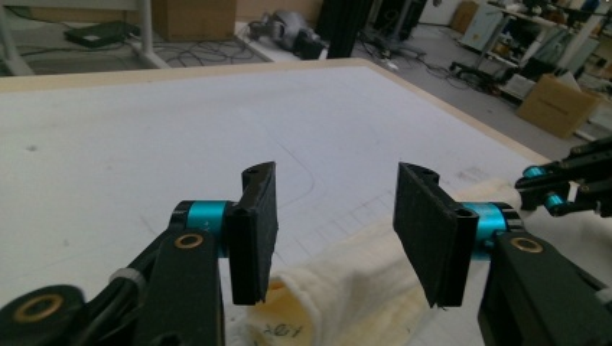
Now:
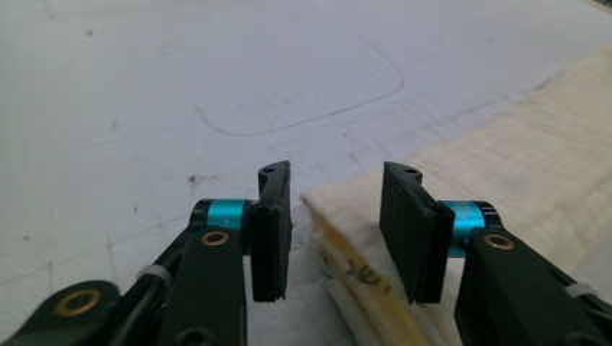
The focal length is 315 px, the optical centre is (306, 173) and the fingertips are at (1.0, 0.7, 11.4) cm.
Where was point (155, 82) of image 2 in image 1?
[102, 197]
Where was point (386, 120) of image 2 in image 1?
[301, 219]
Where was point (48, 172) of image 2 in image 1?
out of view
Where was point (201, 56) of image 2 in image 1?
[144, 168]
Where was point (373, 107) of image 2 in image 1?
[291, 208]
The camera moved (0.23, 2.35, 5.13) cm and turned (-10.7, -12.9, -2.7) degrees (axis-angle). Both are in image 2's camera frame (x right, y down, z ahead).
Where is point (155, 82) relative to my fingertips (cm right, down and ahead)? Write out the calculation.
Match in image 1: (102, 197)
Lens distortion: small
Corrected for the turn = (102, 197) rotated by (10.7, 12.9, 2.7) degrees = (191, 131)
Disparity in y = 131 - 82 = 49 px
Pixels from centre = 131 - 173 = -42 px
Depth = (focal length · move down - pixels from centre · move ahead) / disparity = (315 · 2.35 - (-42) · 5.13) / 49 = (740.25 - (-215.46)) / 49 = 955.71 / 49 = 19.5 cm
Right of the camera = (x - centre x) · depth / focal length = (155 - 306) · 19.5 / 315 = -9.3 cm
Down from the camera = (y - centre y) · depth / focal length = (82 - 173) · 19.5 / 315 = -5.6 cm
From the fingertips = (right, down, depth) - fingertips = (-9.3, -5.6, 19.5) - (1.0, 0.7, 11.4) = (-10.3, -6.3, 8.1) cm
Between the fingers? no
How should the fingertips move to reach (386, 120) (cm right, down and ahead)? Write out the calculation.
Match in image 1: (301, 219)
Lens distortion: small
Corrected for the turn = (301, 219) rotated by (10.7, 12.9, 2.7) degrees = (372, 161)
Disparity in y = 161 - 120 = 41 px
Pixels from centre = 161 - 173 = -12 px
Depth = (focal length · move down - pixels from centre · move ahead) / disparity = (315 · 2.35 - (-12) · 5.13) / 41 = (740.25 - (-61.56)) / 41 = 801.81 / 41 = 19.6 cm
Right of the camera = (x - centre x) · depth / focal length = (386 - 306) · 19.6 / 315 = 5.0 cm
Down from the camera = (y - centre y) · depth / focal length = (120 - 173) · 19.6 / 315 = -3.3 cm
From the fingertips = (right, down, depth) - fingertips = (5.0, -3.3, 19.6) - (1.0, 0.7, 11.4) = (4.0, -4.0, 8.2) cm
Between the fingers? no
